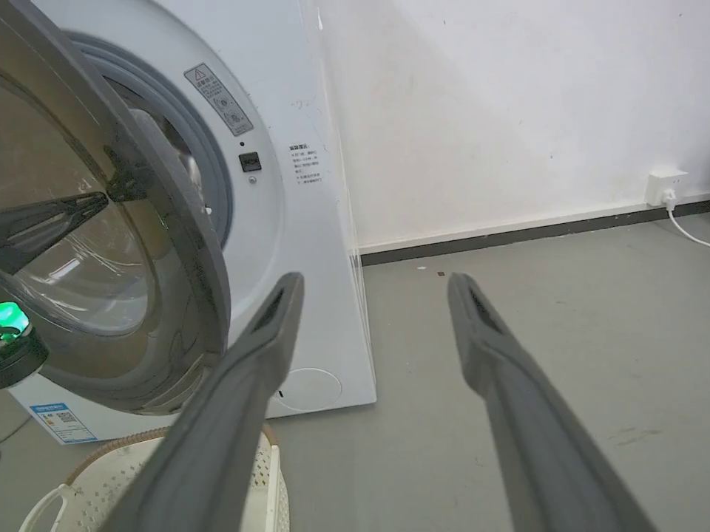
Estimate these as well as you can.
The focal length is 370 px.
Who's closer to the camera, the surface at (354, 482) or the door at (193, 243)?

the door at (193, 243)

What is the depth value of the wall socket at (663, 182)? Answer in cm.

97.7 cm

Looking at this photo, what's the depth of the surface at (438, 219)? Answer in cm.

102.2 cm

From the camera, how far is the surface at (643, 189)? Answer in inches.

39.9 in

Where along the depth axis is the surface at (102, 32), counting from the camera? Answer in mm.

369 mm

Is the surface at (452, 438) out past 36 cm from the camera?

yep

